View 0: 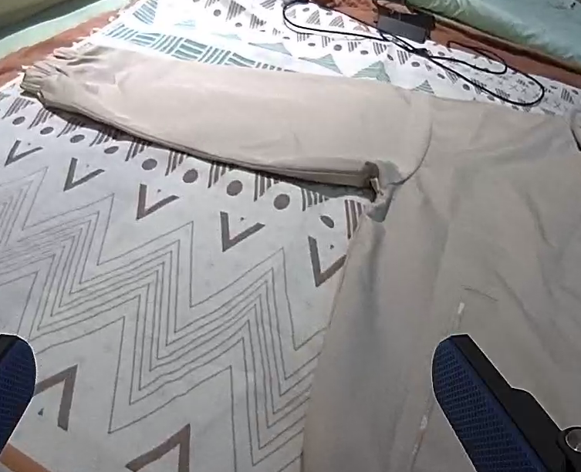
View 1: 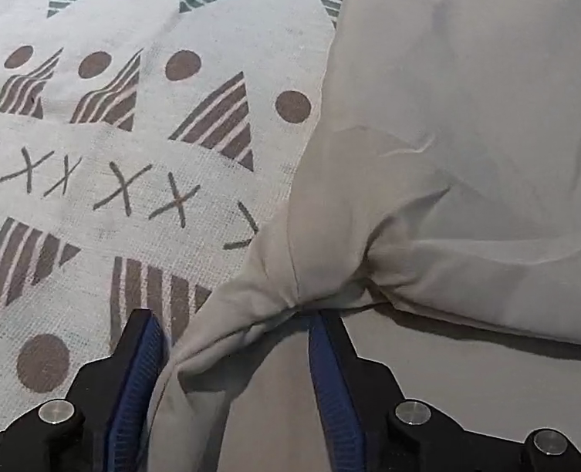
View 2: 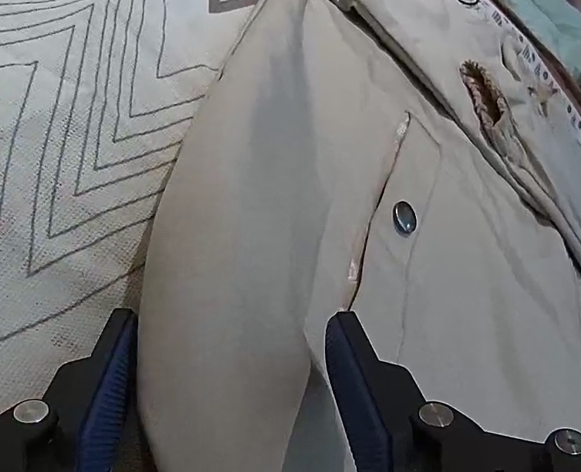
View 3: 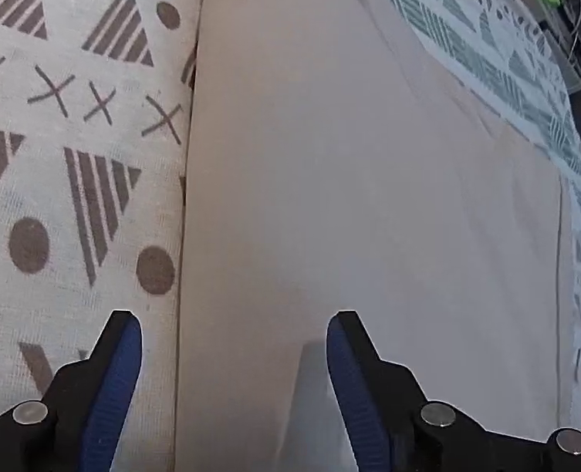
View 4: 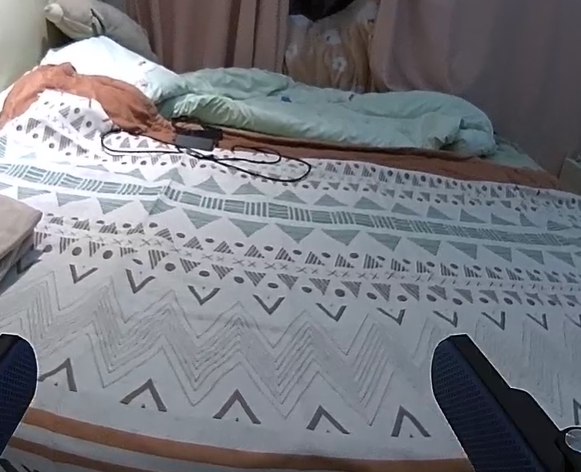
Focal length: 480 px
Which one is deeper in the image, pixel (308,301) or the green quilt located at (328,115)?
green quilt located at (328,115)

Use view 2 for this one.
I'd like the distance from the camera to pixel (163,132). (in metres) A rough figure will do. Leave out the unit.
0.14

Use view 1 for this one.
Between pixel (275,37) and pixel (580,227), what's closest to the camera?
pixel (580,227)

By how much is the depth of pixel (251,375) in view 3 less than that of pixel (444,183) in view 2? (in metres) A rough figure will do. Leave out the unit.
0.10

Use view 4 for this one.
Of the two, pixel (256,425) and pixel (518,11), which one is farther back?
pixel (518,11)

